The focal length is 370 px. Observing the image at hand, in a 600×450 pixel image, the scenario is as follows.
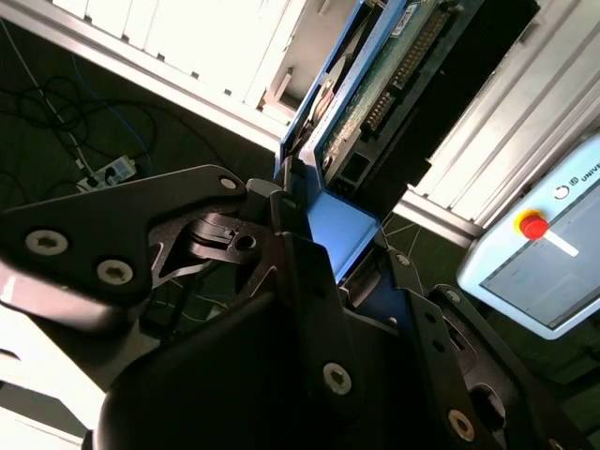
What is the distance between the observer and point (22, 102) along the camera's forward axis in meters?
1.243

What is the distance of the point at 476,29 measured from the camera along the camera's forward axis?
103 mm

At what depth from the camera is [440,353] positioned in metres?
0.085

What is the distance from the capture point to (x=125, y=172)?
4.425ft

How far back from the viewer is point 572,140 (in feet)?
1.456

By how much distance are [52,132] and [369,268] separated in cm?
150.1

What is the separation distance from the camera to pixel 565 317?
54.3 cm

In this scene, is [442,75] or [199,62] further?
[199,62]

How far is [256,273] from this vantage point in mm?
101

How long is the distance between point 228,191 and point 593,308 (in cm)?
63.3

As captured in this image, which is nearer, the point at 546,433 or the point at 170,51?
the point at 546,433

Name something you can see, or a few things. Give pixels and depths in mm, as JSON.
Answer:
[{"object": "disk", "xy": [394, 70], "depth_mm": 117}]

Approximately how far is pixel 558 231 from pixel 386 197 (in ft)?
1.506

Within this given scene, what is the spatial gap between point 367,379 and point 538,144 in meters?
0.481

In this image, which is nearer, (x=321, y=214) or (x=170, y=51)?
(x=321, y=214)

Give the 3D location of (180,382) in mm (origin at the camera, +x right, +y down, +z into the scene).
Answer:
(-19, 25, 58)

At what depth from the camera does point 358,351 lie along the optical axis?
0.082m

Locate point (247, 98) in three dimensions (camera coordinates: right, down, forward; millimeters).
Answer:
(-59, -142, 423)
